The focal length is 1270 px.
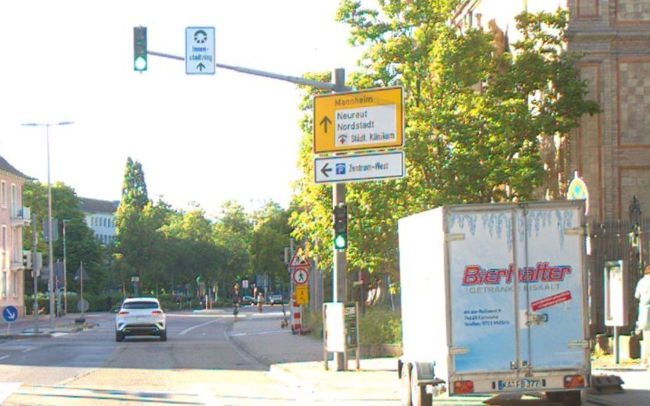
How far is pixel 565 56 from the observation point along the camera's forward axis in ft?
91.6

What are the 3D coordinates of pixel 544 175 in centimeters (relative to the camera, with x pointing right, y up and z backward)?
(431, 51, -2578)

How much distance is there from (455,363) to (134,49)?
1116 cm

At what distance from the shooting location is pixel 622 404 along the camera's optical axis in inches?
669

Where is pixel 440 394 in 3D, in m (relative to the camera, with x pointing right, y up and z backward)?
(1.43, -2.29, -15.96)

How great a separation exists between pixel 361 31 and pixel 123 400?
1181 centimetres

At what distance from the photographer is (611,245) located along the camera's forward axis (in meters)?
27.3

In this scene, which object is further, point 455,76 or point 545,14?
point 545,14

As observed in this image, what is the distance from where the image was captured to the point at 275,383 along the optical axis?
2410 cm

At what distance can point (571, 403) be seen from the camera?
52.6ft

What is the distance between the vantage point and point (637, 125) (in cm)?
2780

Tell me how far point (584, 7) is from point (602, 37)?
2.42 ft

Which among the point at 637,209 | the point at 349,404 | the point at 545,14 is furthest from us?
the point at 545,14

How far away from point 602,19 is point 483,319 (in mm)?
13564

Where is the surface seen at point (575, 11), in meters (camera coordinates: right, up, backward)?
(5.26, 3.83, -27.80)

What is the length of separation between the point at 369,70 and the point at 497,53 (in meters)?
5.73

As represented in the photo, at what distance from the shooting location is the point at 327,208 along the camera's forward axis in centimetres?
2864

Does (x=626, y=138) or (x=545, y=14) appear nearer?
(x=626, y=138)

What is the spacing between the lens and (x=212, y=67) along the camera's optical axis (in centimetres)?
2480

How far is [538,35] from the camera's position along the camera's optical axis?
27.4 m

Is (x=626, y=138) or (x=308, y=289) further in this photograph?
(x=308, y=289)

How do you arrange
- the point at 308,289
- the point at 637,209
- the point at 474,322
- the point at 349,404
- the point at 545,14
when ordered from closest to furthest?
1. the point at 474,322
2. the point at 349,404
3. the point at 637,209
4. the point at 545,14
5. the point at 308,289

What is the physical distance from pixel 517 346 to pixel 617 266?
28.6 feet
